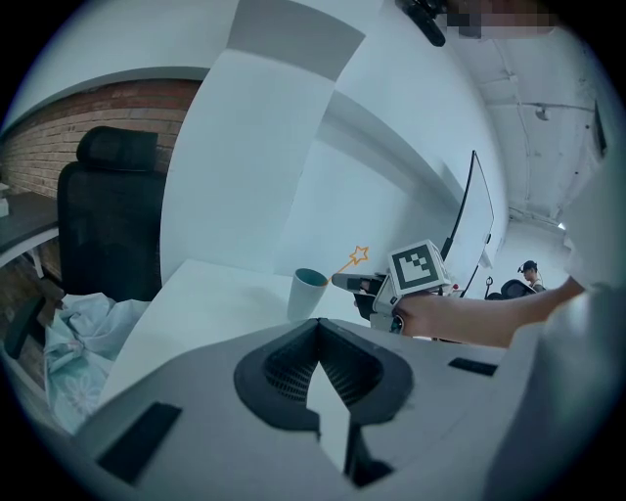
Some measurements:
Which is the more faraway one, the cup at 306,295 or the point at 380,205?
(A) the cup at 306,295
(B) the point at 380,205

B

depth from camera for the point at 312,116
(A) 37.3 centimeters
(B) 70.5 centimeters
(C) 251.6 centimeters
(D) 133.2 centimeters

A

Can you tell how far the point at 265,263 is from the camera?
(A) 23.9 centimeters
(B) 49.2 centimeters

B

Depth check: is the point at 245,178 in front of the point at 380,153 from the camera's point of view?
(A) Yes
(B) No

A

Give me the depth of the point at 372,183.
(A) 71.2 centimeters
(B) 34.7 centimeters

A

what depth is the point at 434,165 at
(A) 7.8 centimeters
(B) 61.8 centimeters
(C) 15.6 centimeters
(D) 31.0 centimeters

B

